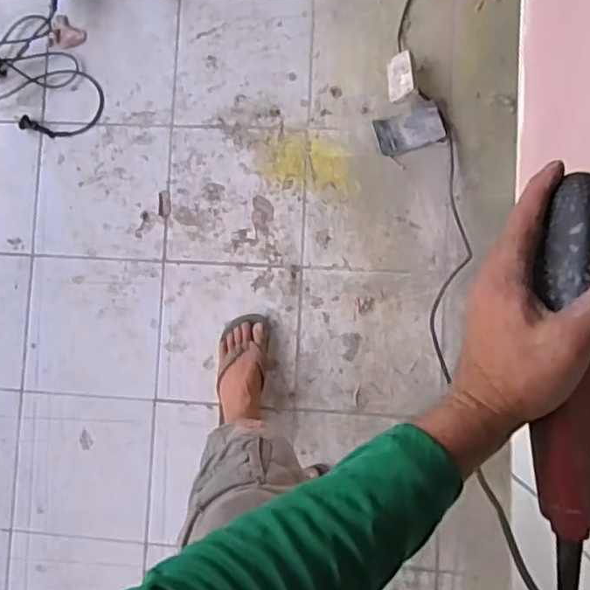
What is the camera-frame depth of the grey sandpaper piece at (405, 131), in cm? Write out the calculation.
Opposite edges: (377, 141), (443, 120)
Real size parallel to the image plane ≈ 14.8 cm
Size in pixels = √((443 - 377)² + (141 - 120)²) = 69 px
Focal length ≈ 620 px
Distance from the camera = focal length · real size / size in pixels = 620 · 14.8 / 69 = 133.0 cm
